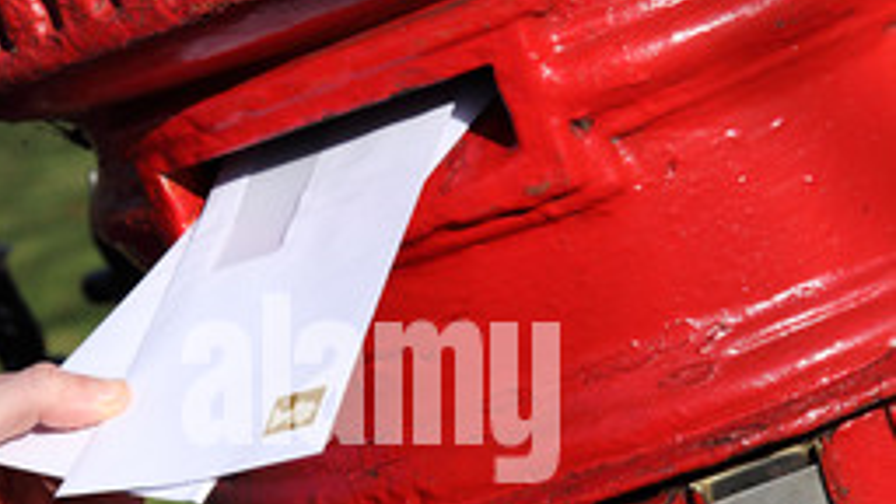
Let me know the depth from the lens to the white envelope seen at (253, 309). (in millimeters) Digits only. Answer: 924
